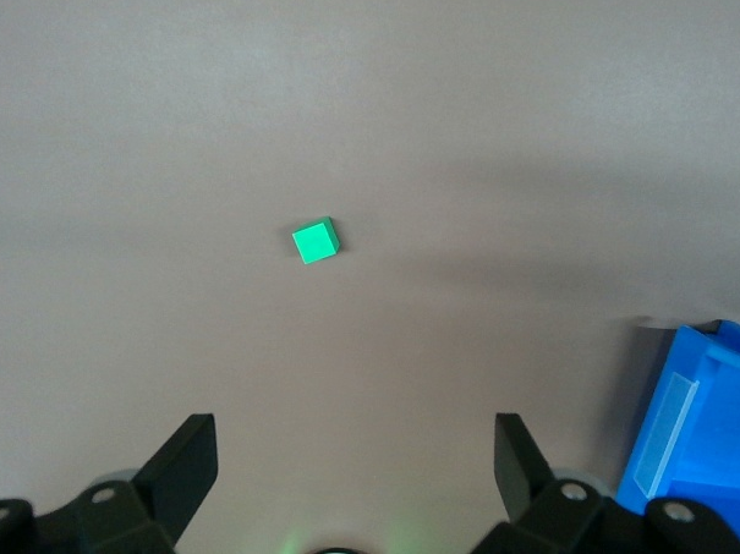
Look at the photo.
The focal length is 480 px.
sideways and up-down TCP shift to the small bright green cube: Left: 60mm and up: 61mm
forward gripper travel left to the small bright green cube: 316mm
